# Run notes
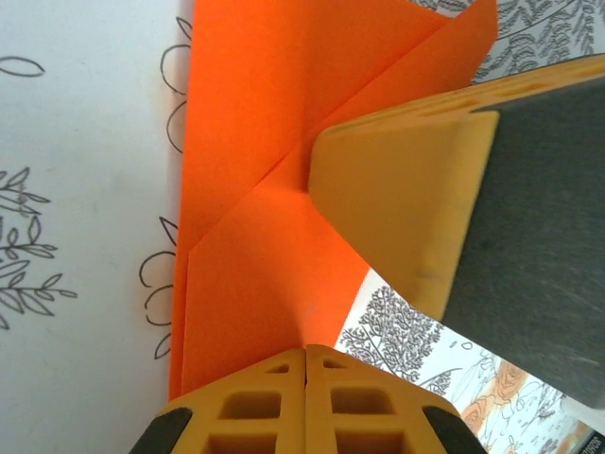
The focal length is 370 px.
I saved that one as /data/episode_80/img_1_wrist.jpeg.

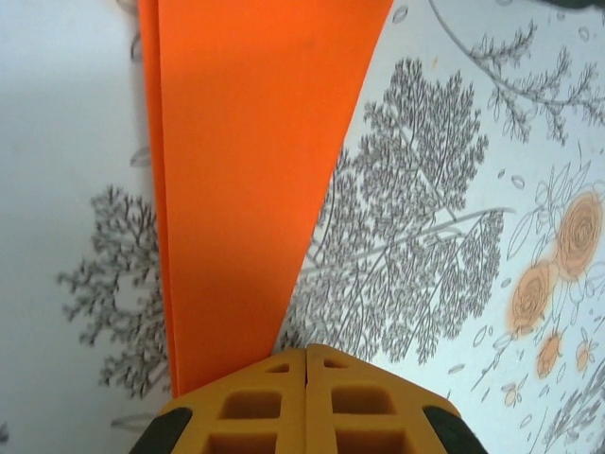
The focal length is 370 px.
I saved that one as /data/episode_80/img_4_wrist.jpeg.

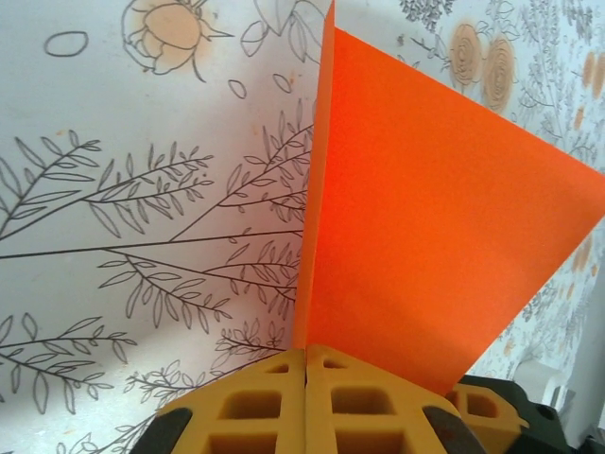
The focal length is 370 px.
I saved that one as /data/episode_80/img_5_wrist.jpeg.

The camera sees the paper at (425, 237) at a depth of 0.102 m.
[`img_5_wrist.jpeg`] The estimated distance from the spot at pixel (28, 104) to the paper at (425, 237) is 0.096 m.
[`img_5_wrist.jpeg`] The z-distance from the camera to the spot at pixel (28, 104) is 0.072 m.
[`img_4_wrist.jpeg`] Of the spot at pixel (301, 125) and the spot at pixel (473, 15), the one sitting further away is the spot at pixel (473, 15).
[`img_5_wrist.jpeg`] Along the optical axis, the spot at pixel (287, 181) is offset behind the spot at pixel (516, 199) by 0.024 m.
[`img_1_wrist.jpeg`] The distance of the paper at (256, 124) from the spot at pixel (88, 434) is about 0.072 m.
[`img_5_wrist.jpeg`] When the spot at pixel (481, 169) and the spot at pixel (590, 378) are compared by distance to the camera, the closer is the spot at pixel (481, 169).
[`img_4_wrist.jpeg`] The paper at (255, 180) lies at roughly 0.077 m from the camera.
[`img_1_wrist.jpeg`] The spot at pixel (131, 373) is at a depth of 0.077 m.
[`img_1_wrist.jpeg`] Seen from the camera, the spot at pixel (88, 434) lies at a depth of 0.075 m.
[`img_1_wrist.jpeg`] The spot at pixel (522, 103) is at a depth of 0.050 m.
